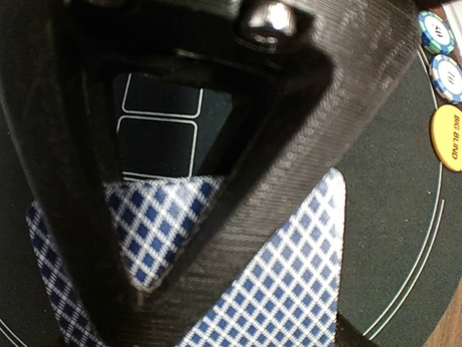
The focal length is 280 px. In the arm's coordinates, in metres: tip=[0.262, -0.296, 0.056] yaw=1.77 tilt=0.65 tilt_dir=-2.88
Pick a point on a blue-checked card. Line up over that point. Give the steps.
Blue-checked card: pixel (286, 281)
Where the gripper would land: (213, 301)
Gap right in the image ≈ 0.017 m
Gap up in the image ≈ 0.017 m
Image right, in the arm's axes = (cos(yaw), sin(yaw)) = (cos(1.77), sin(1.77)) = (-0.198, 0.980)
Image up, in the arm's axes = (-sin(yaw), cos(yaw)) = (-0.980, -0.198)
Move = gap right × image right + gap up × image up = 0.017 × (-0.198, 0.980) + 0.017 × (-0.980, -0.198) = (-0.020, 0.013) m
Target = tip + move = (0.262, -0.296) + (-0.020, 0.013) = (0.242, -0.283) m
Distance to move = √((-0.020)² + 0.013²) = 0.024 m
Lined up already (within 0.02 m)? 0.024 ≥ 0.02, so no
